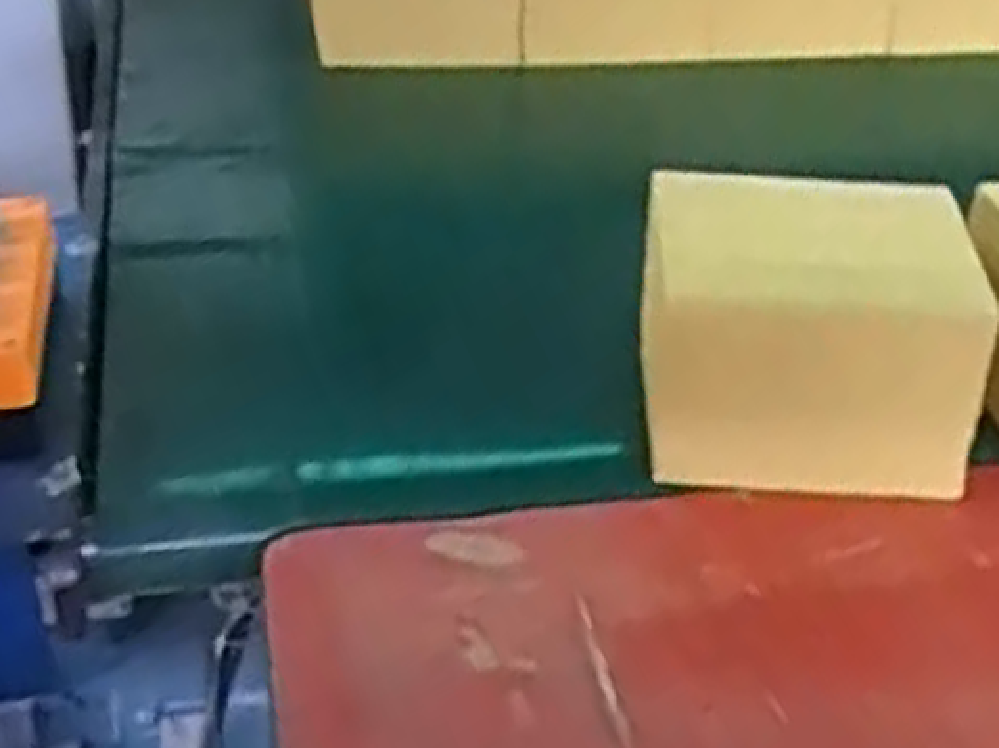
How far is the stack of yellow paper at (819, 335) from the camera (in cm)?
77.7
